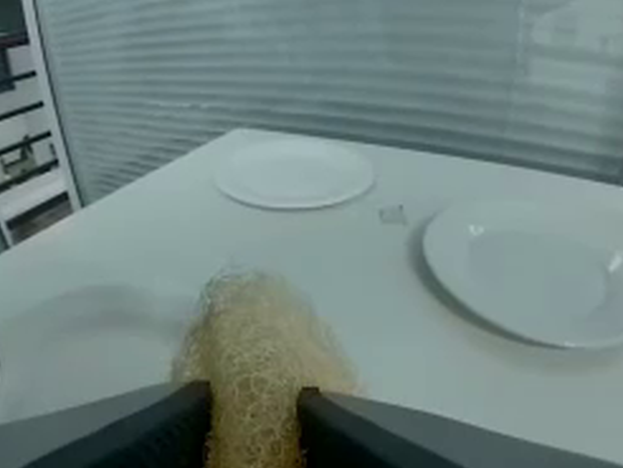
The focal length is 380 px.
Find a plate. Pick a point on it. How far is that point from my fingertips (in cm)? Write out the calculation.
Where the fingertips would meet: pixel (238, 370), depth ≈ 10.7 cm
Plate: pixel (269, 175), depth ≈ 37.1 cm
Forward = object depth - fingertip depth = 37.1 - 10.7 = 26.4 cm
Right of the fingertips ≈ 1.4 cm
Down from the fingertips ≈ -6.8 cm
Distance = √(forward² + right² + down²) = √(26.4² + 1.4² + (-6.8)²) = 27.3 cm
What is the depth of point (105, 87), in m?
0.731
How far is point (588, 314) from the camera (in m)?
0.173
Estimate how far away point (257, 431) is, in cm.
9.4
